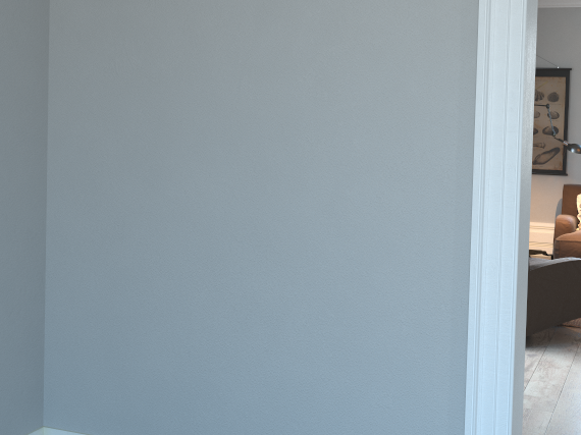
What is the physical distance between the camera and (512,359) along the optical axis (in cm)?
265

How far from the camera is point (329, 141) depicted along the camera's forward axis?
2811 mm

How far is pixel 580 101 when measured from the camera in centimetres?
935

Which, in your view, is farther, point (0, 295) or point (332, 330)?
point (0, 295)

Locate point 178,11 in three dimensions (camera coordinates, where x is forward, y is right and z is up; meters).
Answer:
(2.97, -0.37, 0.68)

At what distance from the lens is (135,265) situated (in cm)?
314

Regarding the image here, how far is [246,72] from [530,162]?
94cm

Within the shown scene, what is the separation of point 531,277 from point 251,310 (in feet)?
11.1

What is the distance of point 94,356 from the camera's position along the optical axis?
3.24 metres

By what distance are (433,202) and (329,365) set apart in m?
0.62

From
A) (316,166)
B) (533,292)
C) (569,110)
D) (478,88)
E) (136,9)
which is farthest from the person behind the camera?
(569,110)

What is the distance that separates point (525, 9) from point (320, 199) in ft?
2.79

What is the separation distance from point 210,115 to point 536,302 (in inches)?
142

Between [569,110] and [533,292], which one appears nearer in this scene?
[533,292]

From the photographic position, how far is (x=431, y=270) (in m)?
2.73

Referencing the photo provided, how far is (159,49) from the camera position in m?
3.01

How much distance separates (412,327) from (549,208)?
23.8 ft

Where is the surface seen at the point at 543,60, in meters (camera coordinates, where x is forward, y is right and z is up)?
(9.44, 2.70, 1.67)

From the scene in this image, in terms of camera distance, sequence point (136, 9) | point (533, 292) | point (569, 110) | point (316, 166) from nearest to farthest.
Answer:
1. point (316, 166)
2. point (136, 9)
3. point (533, 292)
4. point (569, 110)

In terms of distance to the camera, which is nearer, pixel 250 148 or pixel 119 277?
pixel 250 148

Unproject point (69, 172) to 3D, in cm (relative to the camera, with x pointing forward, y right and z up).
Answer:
(320, -77, 16)

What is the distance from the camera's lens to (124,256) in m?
3.15

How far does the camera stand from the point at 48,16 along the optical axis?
3.17m
